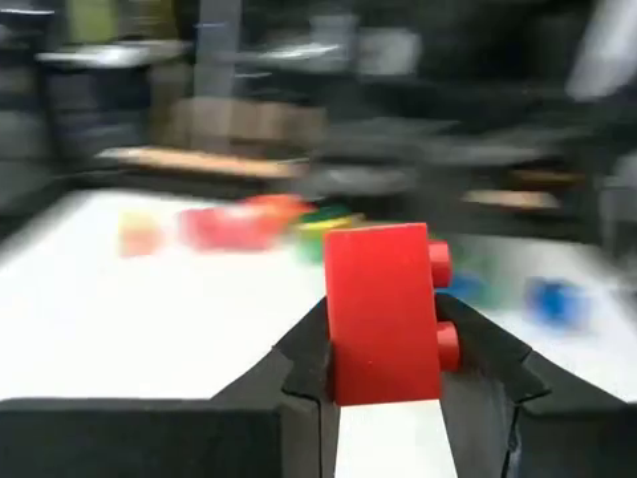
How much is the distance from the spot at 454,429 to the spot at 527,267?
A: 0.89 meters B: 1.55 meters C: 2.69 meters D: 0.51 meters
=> D
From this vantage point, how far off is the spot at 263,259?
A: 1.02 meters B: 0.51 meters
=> B
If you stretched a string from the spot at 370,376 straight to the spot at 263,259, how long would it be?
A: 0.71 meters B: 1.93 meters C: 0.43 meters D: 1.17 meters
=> C
